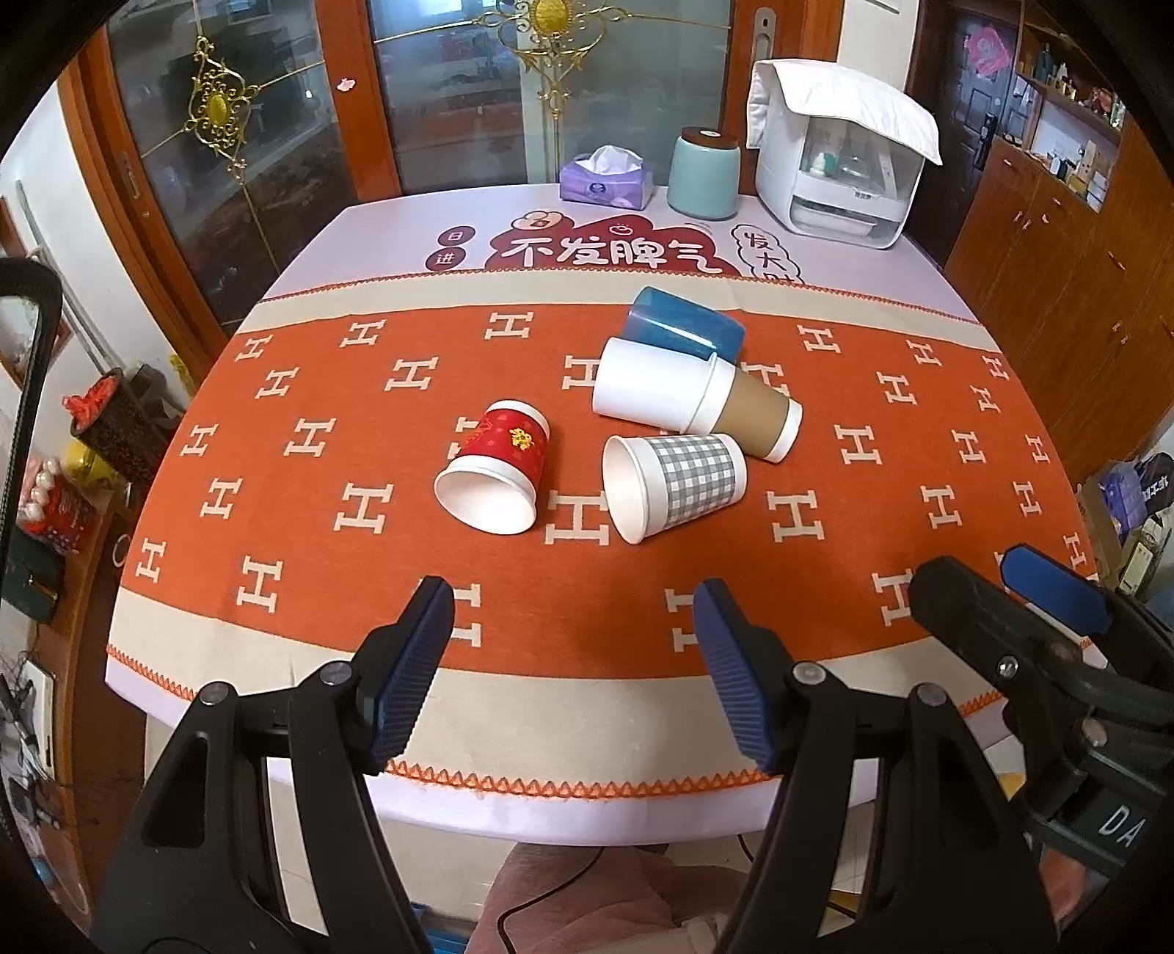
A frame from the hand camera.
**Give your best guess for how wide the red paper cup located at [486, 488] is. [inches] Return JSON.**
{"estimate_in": 2.4}

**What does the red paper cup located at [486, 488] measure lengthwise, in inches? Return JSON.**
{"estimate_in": 3.9}

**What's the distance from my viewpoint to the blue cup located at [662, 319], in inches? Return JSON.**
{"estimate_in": 15.4}

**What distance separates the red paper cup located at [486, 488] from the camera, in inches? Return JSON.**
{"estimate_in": 12.3}

